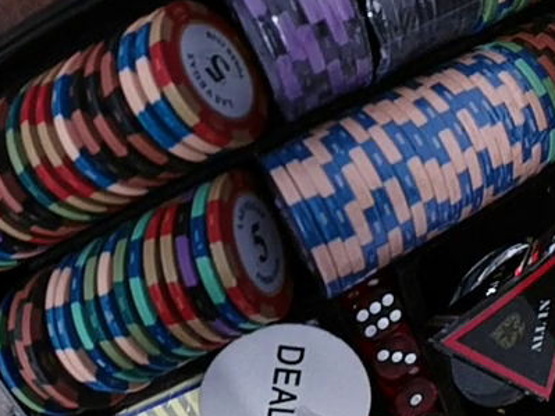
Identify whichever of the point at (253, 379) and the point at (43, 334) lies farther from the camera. point at (253, 379)
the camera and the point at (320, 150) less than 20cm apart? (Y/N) Y
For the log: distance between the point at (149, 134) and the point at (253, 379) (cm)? 6.9
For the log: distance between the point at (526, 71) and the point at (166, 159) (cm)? 9.1
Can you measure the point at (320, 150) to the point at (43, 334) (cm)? 7.7
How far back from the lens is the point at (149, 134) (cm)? 9.8
